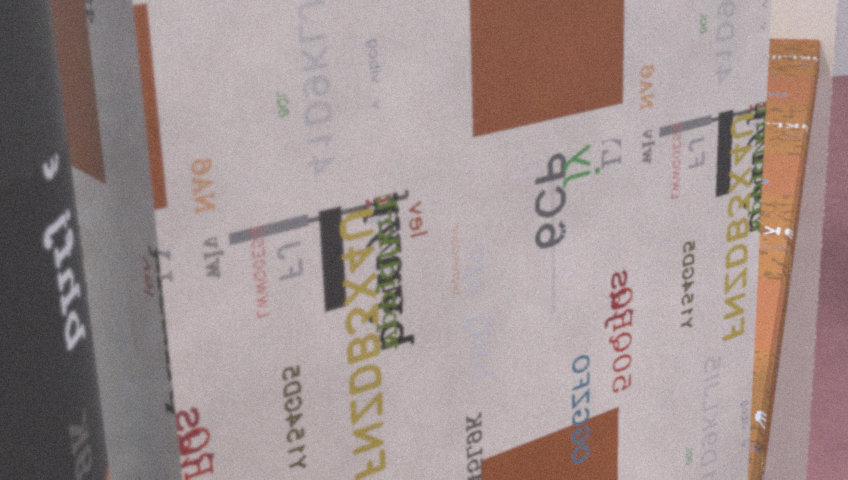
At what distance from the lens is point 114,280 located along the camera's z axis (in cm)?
26.2

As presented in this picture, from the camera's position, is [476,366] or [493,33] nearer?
[493,33]

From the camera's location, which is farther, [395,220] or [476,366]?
[476,366]

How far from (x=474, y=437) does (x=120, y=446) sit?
2.95 inches

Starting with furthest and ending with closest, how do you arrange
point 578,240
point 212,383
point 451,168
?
point 578,240 > point 451,168 > point 212,383

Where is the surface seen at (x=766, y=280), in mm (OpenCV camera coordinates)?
(143, 17, 573)

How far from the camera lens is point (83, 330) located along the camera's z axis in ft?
0.734

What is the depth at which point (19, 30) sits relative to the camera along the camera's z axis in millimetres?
198

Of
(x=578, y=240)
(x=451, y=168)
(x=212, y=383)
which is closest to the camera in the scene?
(x=212, y=383)

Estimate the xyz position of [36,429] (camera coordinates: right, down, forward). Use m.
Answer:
(-0.059, 0.029, 0.209)

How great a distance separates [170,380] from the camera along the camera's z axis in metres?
0.250

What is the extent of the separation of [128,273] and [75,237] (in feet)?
0.113

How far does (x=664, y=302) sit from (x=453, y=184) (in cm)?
7.4

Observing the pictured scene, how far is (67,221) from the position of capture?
216 millimetres

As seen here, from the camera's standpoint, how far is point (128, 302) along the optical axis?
259 mm

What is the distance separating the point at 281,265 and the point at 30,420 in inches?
2.51

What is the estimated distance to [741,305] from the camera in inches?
13.43

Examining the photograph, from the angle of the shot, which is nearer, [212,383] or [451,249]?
[212,383]

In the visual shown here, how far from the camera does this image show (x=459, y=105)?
273 millimetres

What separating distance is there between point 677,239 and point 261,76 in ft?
0.394

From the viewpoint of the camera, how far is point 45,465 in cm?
21.2

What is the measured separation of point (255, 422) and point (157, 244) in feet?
0.141

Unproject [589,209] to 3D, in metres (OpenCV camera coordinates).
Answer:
(0.036, -0.007, 0.301)
